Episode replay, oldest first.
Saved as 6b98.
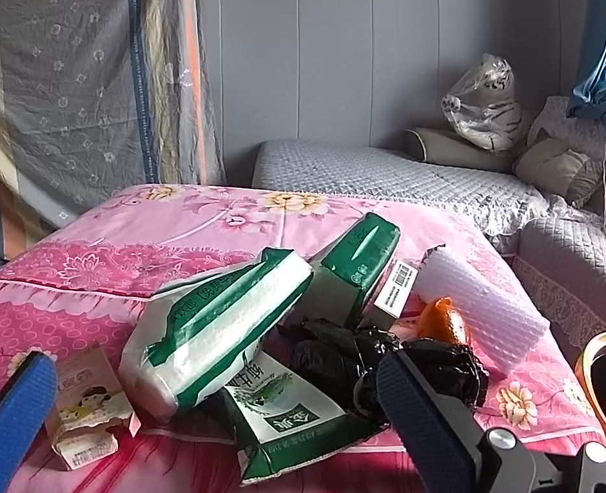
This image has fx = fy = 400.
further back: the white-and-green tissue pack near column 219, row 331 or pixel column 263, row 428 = white-and-green tissue pack near column 219, row 331
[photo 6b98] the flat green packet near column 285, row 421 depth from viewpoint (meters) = 0.217
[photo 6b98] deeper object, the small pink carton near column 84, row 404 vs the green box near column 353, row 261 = green box
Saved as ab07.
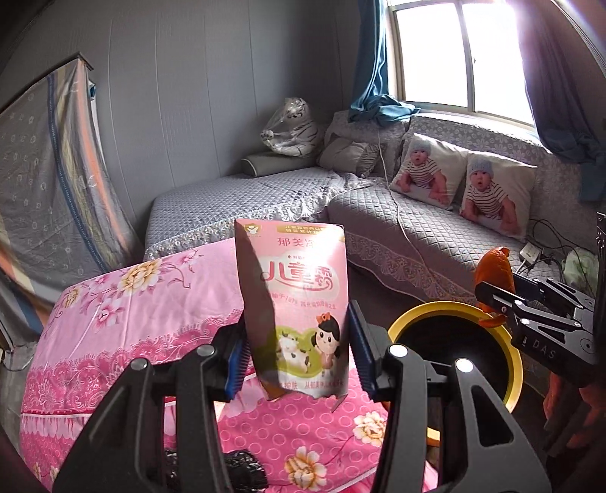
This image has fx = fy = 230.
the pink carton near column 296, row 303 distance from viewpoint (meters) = 0.094
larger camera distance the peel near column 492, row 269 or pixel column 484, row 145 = pixel column 484, row 145
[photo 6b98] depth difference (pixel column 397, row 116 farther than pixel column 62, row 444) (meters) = 1.901
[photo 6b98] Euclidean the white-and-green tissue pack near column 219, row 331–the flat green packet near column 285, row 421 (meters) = 0.072
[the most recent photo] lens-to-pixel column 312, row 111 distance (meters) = 1.788
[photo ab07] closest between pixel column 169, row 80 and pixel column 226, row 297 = pixel column 226, row 297
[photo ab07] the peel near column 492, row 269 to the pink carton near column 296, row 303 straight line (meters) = 0.182
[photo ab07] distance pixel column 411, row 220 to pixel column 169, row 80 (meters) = 1.893
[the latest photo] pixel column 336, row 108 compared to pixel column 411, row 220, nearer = pixel column 411, row 220
